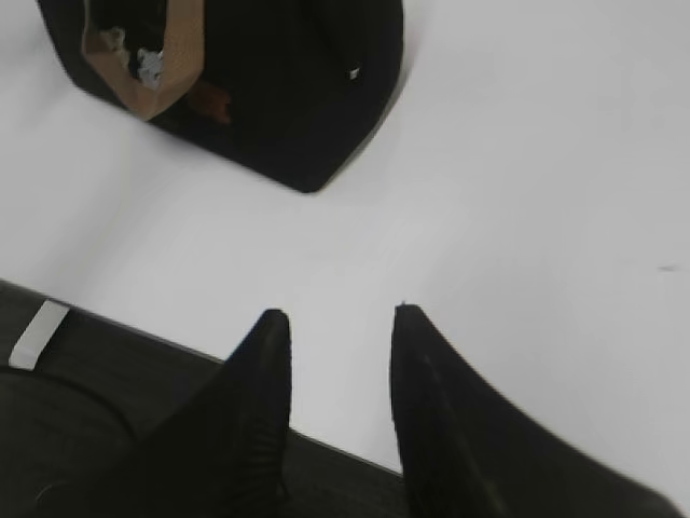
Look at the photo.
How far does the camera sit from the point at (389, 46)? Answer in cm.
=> 39.5
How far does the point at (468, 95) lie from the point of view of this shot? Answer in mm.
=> 450
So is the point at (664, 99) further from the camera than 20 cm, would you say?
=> yes
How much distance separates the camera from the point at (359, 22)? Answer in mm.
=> 347
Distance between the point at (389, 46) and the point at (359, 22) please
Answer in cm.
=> 5.3
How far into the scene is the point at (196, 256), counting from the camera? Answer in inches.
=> 15.3
